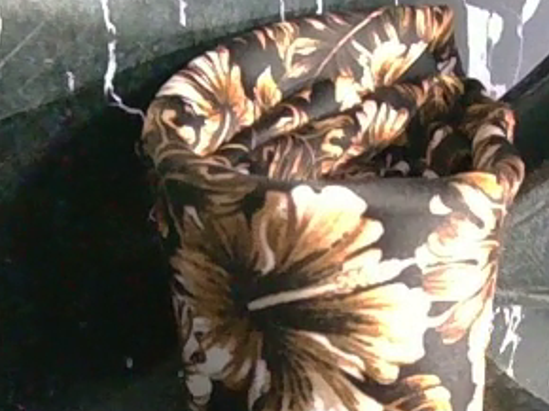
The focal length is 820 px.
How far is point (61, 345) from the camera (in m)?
0.12
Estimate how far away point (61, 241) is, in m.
0.12
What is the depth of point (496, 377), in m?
0.11
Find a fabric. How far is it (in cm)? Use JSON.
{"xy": [328, 146], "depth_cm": 12.3}
